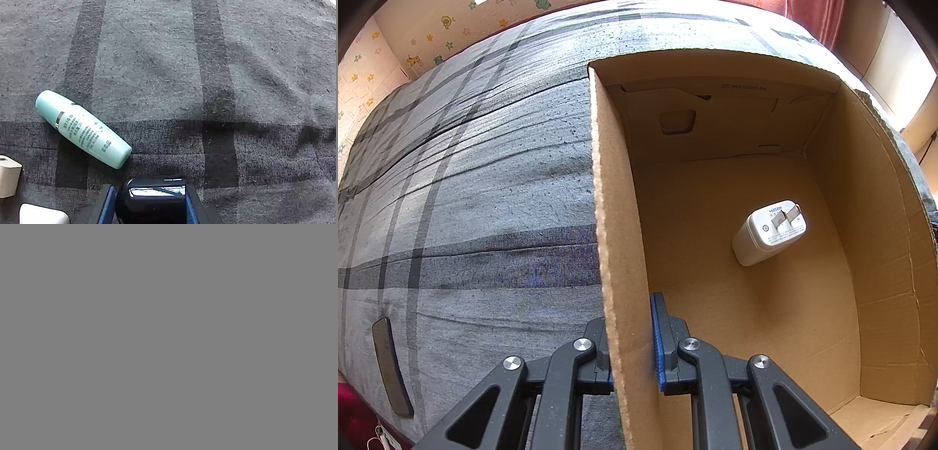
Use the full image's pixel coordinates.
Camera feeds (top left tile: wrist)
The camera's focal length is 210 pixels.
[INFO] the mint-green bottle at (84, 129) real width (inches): 1
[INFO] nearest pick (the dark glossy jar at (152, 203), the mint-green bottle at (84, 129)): dark glossy jar
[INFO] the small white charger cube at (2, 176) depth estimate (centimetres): 14
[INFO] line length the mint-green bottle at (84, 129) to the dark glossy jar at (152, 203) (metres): 0.07
